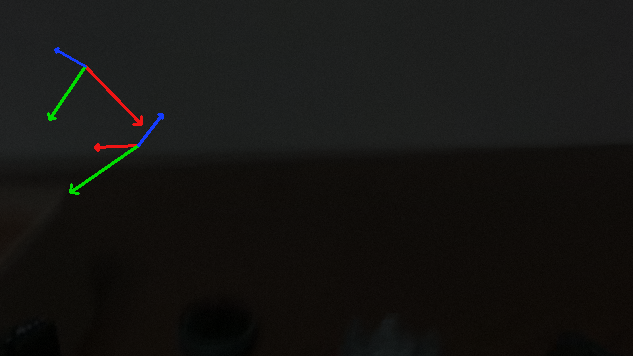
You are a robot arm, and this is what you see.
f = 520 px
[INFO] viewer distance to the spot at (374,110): 24.7 in
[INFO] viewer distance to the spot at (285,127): 24.7 in
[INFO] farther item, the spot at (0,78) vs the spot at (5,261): the spot at (0,78)
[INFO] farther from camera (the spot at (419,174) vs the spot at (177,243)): the spot at (419,174)
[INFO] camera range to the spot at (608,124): 26.4 in
